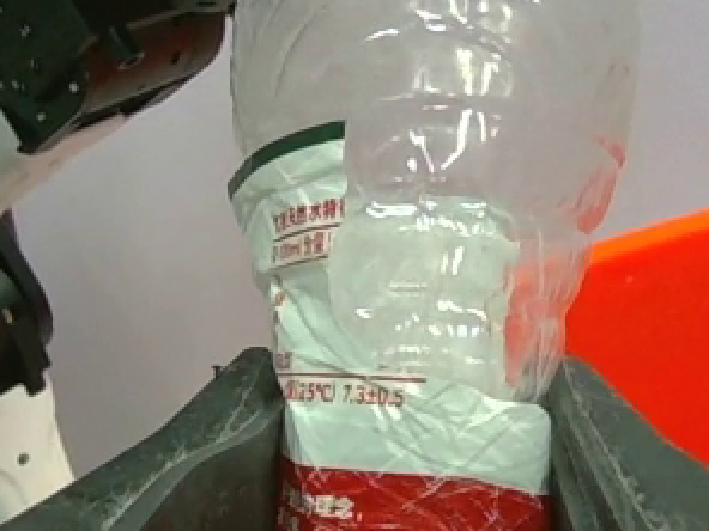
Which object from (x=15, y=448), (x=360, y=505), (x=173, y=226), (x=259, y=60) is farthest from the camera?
(x=173, y=226)

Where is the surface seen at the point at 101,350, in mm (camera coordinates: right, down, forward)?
(-202, 68, 858)

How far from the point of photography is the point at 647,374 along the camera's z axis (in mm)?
529

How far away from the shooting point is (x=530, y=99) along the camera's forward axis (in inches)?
4.48

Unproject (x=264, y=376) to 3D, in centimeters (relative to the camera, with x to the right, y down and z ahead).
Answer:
(-1.0, 1.2, 11.6)

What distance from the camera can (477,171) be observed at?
11.1 centimetres

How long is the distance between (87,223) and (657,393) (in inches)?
18.51

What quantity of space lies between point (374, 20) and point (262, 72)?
1.6 centimetres

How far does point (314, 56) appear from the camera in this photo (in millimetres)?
117

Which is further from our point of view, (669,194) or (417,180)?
(669,194)

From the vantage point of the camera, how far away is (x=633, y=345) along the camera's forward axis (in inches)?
20.58

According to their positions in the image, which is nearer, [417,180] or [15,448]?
[417,180]

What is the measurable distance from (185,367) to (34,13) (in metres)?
0.571

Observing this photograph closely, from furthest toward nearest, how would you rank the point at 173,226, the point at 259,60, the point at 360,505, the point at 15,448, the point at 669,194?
the point at 669,194 > the point at 173,226 > the point at 15,448 > the point at 259,60 > the point at 360,505

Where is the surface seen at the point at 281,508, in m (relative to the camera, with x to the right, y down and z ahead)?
(-0.006, 0.021, 0.090)

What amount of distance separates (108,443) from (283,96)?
2.670 feet

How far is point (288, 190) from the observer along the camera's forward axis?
11.4cm

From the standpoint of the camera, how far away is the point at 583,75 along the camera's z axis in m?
0.118

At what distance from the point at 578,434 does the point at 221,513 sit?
36 millimetres

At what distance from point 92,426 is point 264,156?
804 millimetres

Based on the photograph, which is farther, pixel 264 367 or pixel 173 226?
pixel 173 226

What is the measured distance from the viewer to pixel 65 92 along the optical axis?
1.142ft

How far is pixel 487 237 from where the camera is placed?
110 mm
